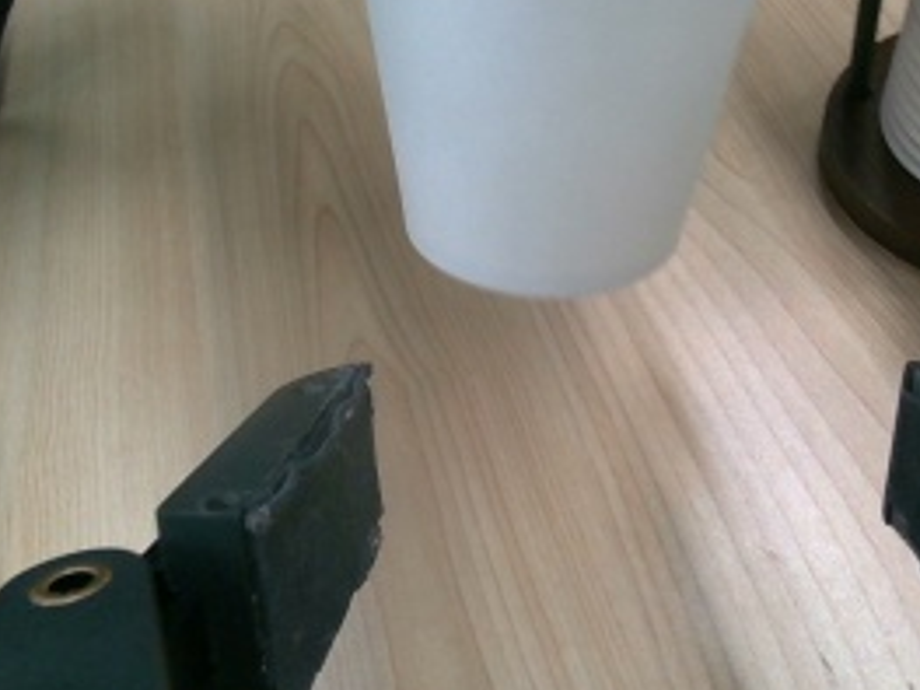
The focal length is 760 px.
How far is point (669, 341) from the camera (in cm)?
21.0
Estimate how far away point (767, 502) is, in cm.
18.3
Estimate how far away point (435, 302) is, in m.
0.23
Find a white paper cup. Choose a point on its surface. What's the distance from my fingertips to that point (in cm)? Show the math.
Where the fingertips would meet: pixel (631, 415), depth ≈ 11.2 cm
White paper cup: pixel (554, 54), depth ≈ 10.5 cm
Forward = object depth - fingertip depth = 10.5 - 11.2 = -0.7 cm
Right of the fingertips ≈ -1.1 cm
Down from the fingertips ≈ -5.0 cm
Distance = sqrt(forward^2 + right^2 + down^2) = sqrt((-0.7)^2 + (-1.1)^2 + (-5.0)^2) = 5.2 cm
